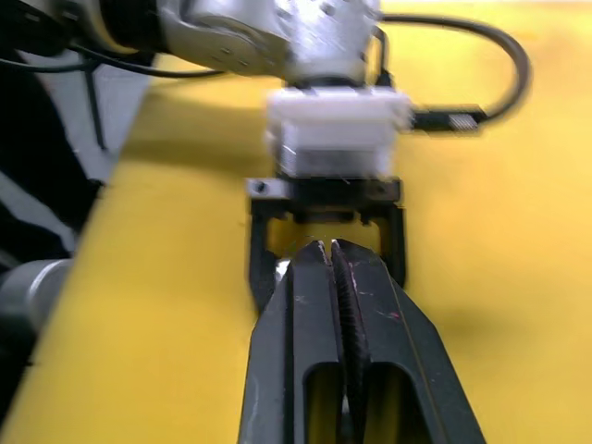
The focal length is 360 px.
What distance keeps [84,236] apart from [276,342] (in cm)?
20.1

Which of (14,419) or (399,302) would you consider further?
(14,419)

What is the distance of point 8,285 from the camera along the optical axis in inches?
11.43

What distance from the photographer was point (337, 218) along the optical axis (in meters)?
0.200

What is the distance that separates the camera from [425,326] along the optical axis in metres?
0.065

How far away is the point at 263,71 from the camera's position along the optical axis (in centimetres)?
20.5

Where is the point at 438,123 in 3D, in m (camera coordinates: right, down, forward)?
(0.053, -0.036, 0.131)

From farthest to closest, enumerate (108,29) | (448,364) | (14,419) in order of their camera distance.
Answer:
(108,29) → (14,419) → (448,364)

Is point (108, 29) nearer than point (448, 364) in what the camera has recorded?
No

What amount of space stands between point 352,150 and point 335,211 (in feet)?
0.232

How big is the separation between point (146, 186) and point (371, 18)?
0.169 meters

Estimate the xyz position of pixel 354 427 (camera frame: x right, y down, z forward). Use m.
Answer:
(0.010, 0.036, 0.062)

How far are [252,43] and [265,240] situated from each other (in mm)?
105

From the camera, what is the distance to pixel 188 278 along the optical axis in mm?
196

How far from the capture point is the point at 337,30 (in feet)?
0.568

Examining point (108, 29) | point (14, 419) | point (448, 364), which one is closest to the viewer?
point (448, 364)

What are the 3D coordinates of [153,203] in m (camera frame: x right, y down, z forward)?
(-0.091, -0.011, 0.228)

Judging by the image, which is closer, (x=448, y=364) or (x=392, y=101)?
(x=448, y=364)

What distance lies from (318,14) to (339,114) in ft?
0.285

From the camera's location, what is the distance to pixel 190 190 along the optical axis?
233 mm

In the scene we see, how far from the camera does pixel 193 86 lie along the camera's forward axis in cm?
29.5

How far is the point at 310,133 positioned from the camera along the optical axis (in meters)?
0.124

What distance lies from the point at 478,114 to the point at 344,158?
0.053m
